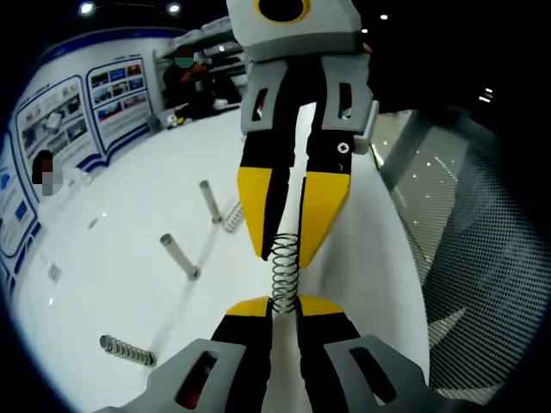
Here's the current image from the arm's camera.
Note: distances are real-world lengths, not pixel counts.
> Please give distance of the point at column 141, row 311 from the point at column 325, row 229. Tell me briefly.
I get 20.0 centimeters.
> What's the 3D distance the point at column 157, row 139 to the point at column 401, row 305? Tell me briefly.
Just about 112.5 centimeters.
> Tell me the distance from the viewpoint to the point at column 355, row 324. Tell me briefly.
Approximately 11.7 centimeters.
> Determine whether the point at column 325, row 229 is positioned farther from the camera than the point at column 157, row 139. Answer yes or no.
no
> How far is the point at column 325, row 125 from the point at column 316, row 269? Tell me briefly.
Around 12.9 centimeters, point to point.
